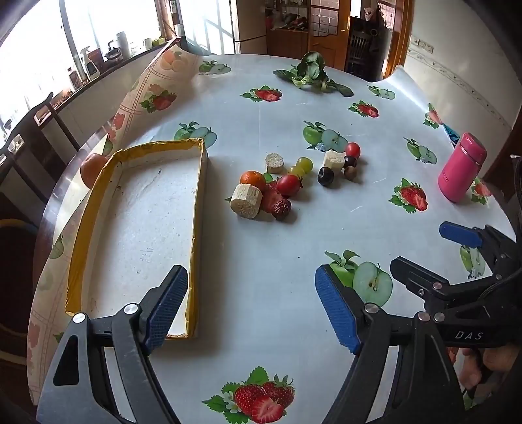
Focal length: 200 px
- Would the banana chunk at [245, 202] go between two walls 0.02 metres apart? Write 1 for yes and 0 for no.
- 0
